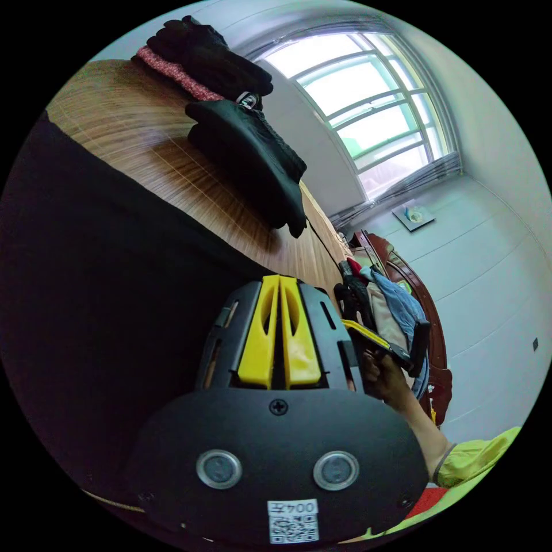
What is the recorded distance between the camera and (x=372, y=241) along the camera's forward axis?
8.963 feet

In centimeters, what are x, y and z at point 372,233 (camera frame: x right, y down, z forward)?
(203.4, -101.8, 301.8)

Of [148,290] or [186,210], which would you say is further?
[186,210]

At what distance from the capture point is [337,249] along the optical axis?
5.391 ft

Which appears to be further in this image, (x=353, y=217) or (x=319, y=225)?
(x=353, y=217)

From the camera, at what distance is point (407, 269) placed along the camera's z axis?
6.857 ft

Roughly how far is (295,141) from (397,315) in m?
3.042

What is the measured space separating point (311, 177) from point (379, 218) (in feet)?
5.744

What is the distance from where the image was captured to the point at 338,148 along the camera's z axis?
2264 millimetres

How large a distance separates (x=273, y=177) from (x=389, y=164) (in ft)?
12.593

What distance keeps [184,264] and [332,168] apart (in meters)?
3.416

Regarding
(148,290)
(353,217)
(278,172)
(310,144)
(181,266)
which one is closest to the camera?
(148,290)

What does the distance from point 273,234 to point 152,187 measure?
1.120 feet

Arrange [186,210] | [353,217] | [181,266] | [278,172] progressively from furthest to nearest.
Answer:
[353,217] > [278,172] > [186,210] > [181,266]

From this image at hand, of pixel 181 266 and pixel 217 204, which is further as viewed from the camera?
pixel 217 204

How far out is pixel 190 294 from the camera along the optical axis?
0.168 meters

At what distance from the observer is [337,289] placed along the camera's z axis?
817mm

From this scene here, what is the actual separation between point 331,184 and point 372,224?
1.267 m

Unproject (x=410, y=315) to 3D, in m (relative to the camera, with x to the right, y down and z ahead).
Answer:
(0.886, 0.226, 0.846)

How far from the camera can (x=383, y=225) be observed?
2.913m

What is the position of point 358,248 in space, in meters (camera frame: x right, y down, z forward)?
(1.456, -0.580, 2.664)

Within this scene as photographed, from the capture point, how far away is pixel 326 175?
2.677 m

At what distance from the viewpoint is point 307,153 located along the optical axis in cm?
238.9
